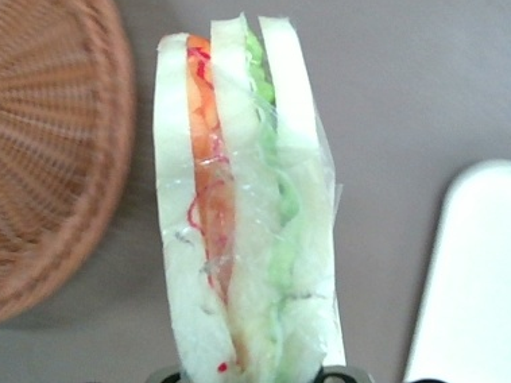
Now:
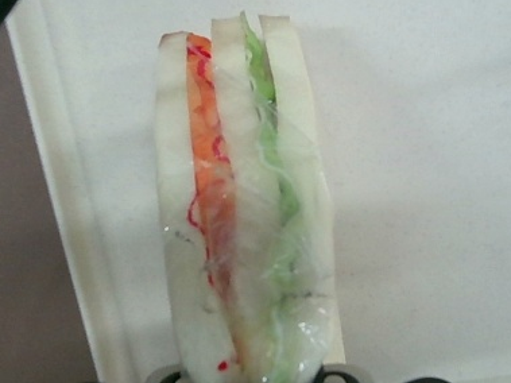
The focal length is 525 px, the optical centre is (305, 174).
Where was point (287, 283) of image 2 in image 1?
moved
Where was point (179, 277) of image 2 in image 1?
moved
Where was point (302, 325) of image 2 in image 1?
moved
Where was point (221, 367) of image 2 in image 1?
moved
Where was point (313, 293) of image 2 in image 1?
moved
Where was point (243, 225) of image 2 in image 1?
moved
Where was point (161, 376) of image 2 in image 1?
on the gripper
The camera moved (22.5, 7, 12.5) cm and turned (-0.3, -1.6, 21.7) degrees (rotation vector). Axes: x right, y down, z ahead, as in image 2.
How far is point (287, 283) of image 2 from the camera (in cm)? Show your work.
Same point in image 1: it moved, so can't triangulate
Depth by eye ≈ 11.6 cm
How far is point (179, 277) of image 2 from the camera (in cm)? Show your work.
Same point in image 1: it moved, so can't triangulate
Depth by eye ≈ 11.6 cm
